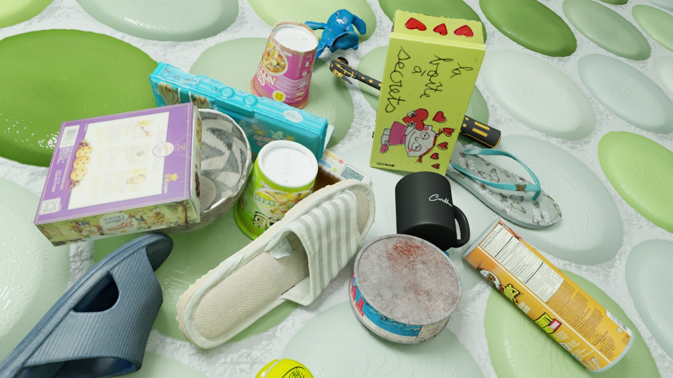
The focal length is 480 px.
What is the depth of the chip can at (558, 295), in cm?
64.1
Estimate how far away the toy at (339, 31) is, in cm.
84.7
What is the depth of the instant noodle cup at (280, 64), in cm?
73.4
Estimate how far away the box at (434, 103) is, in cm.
67.5
